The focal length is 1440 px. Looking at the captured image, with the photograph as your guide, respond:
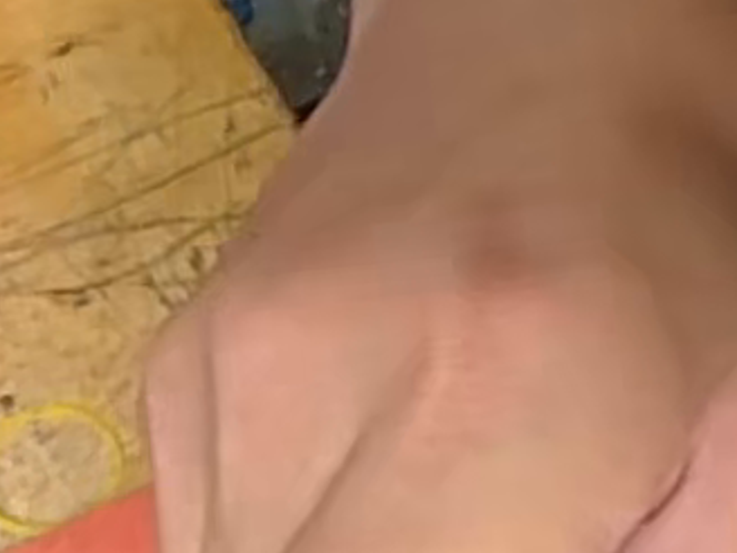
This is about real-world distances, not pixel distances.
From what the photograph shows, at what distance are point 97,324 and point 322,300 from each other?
0.152 metres

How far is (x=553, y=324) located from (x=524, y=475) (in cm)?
1.5

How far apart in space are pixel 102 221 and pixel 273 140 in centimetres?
4.1

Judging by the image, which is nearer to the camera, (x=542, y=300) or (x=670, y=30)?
(x=542, y=300)

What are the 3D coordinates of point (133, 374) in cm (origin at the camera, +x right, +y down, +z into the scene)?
(-4.7, 1.9, 28.4)

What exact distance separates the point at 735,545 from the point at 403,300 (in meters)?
0.054

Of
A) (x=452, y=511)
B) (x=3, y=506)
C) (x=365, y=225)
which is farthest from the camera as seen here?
(x=3, y=506)

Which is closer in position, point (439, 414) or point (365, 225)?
point (439, 414)

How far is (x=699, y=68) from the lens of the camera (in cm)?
17.4

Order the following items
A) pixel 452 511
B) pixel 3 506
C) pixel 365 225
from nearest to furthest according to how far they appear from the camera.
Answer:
pixel 452 511, pixel 365 225, pixel 3 506

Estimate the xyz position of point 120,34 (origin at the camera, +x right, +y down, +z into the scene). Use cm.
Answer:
(-5.6, -5.5, 32.4)

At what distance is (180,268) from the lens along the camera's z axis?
0.295 metres

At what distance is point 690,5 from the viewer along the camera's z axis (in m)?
0.182

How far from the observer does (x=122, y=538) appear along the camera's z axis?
26.3cm

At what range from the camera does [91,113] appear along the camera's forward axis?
31.4 cm

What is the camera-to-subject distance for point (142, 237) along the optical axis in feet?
0.978

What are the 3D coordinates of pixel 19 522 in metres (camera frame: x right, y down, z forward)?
(-0.066, 0.047, 0.268)

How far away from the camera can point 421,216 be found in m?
0.150

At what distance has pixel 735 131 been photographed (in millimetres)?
169

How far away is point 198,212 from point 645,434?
0.586 ft

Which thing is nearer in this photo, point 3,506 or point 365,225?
point 365,225

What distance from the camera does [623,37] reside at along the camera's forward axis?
17.6 cm
